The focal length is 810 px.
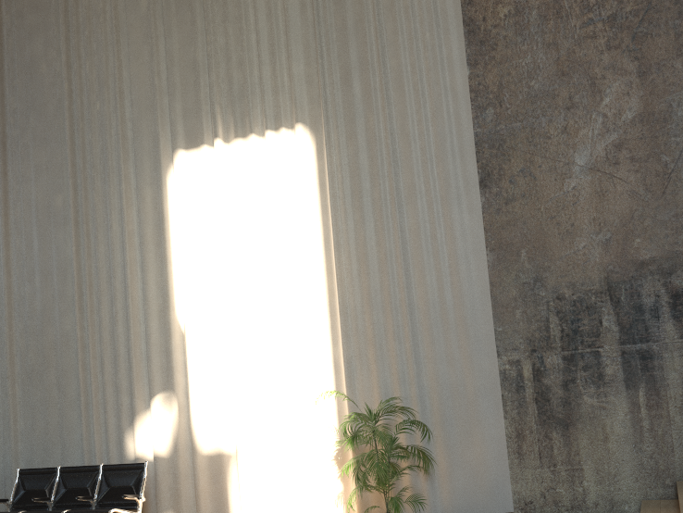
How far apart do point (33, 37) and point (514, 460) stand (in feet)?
26.5

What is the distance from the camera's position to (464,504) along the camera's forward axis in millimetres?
8078

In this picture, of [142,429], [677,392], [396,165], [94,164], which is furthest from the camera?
[94,164]

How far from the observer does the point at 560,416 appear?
26.3ft

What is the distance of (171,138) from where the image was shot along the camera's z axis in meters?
9.85

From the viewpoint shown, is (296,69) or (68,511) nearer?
(68,511)

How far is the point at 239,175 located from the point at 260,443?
3.08 metres

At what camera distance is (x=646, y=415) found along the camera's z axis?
7.74 m

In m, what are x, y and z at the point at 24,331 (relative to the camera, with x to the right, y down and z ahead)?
(-4.11, 0.96, 10.38)

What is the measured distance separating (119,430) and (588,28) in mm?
6847

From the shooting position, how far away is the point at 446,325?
8385 millimetres

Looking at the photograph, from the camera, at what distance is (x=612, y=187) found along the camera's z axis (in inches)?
321

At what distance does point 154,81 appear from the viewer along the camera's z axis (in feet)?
33.0

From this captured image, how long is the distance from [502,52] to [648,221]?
91.2 inches

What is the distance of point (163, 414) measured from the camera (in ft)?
31.0

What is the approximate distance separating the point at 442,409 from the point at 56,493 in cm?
443

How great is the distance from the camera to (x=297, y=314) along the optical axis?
29.5 feet

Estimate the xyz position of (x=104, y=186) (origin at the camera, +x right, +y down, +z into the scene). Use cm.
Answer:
(-297, -87, 1020)

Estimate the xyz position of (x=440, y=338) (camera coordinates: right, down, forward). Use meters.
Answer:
(1.03, 0.85, 8.40)

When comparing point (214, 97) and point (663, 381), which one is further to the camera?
point (214, 97)

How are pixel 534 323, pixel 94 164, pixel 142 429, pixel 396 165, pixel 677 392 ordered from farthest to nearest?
pixel 94 164
pixel 142 429
pixel 396 165
pixel 534 323
pixel 677 392

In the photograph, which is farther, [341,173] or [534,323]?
[341,173]

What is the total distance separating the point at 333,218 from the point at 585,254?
8.64ft
